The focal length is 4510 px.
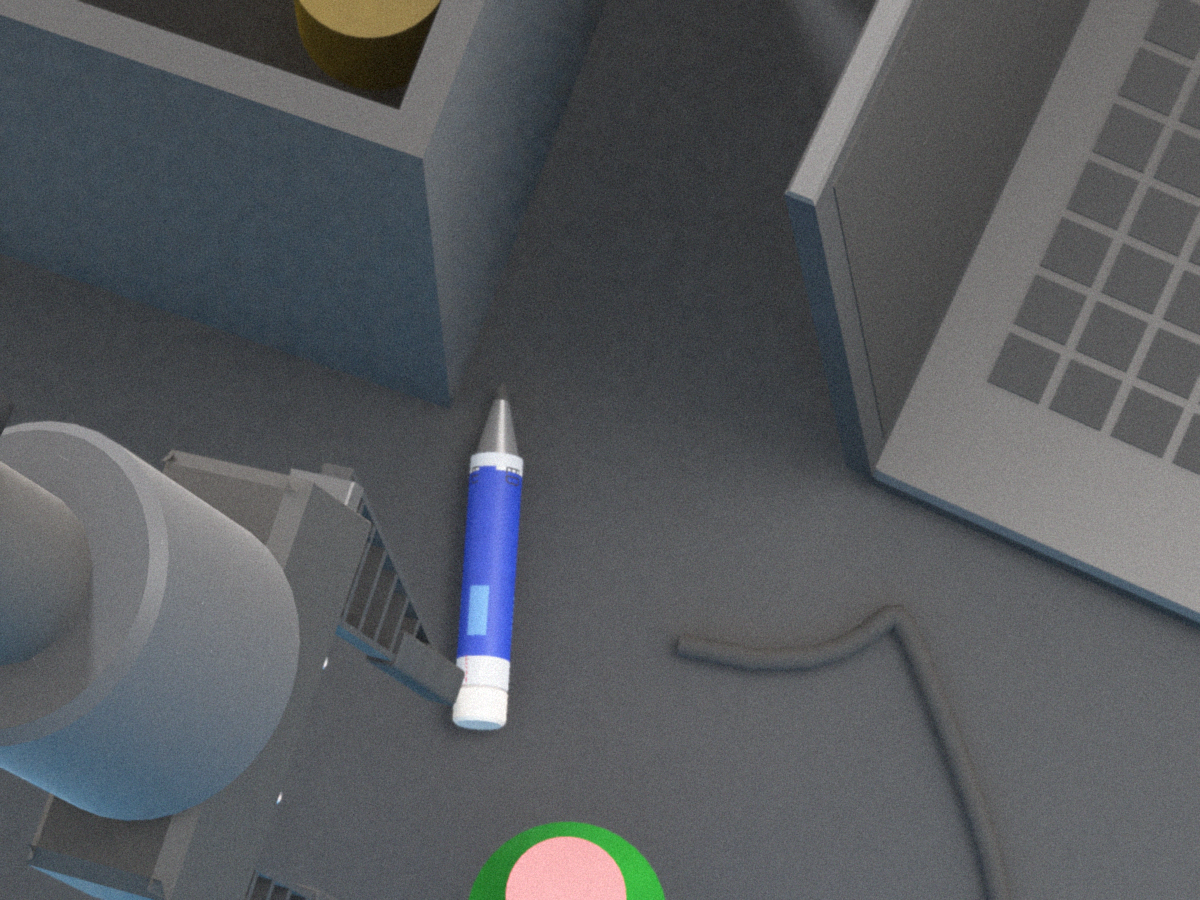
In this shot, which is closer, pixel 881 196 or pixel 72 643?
pixel 72 643

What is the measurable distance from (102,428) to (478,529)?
0.374ft

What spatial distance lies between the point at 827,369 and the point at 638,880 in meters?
0.147

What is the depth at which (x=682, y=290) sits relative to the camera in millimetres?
1299

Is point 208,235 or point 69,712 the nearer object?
point 69,712

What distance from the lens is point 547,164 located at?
131.0 centimetres

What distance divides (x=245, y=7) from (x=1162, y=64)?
267 millimetres

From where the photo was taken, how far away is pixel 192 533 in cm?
98.9

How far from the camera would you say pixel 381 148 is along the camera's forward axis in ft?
3.549

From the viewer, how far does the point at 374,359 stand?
4.159 ft

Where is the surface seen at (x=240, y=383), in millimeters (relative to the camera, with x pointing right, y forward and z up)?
(-103, 1292, 19)

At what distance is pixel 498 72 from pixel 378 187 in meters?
0.060

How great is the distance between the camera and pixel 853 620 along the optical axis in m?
1.274

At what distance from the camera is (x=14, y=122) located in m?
1.170

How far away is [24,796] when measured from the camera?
1.260 metres

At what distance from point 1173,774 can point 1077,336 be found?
127 millimetres

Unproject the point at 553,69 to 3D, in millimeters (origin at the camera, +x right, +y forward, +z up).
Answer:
(-13, 1258, 106)

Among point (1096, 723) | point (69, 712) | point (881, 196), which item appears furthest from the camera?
point (1096, 723)

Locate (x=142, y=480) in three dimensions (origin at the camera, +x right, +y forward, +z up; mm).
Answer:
(-100, 981, -7)

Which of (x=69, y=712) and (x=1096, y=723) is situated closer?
(x=69, y=712)

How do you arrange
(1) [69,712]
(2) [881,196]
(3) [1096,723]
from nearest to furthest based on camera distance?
(1) [69,712] → (2) [881,196] → (3) [1096,723]

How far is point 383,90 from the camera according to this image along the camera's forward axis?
131.2cm

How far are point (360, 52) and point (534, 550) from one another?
150mm
